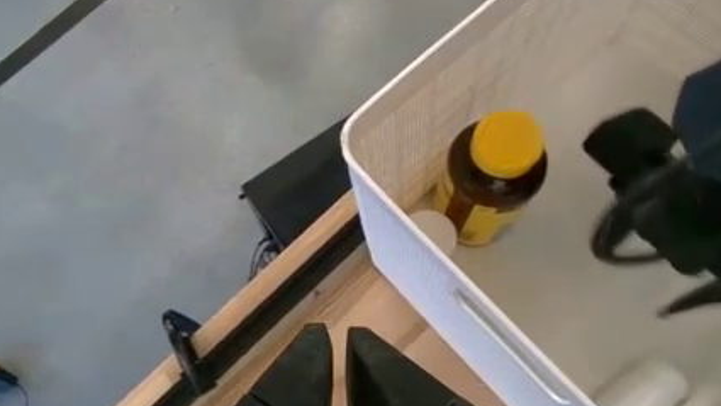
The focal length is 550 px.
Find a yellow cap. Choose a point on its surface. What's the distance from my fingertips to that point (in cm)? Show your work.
Where the fingertips would meet: at (345, 355), depth ≈ 11.0 cm
Yellow cap: at (506, 141), depth ≈ 38.0 cm
Ahead = object depth - fingertip depth = 38.0 - 11.0 = 27.0 cm
Right of the fingertips ≈ 13.7 cm
Down from the fingertips ≈ -10.1 cm
Distance = √(ahead² + right² + down²) = √(27.0² + 13.7² + (-10.1)²) = 31.9 cm
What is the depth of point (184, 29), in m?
1.601
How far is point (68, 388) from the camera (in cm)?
136.0
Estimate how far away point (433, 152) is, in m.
0.428
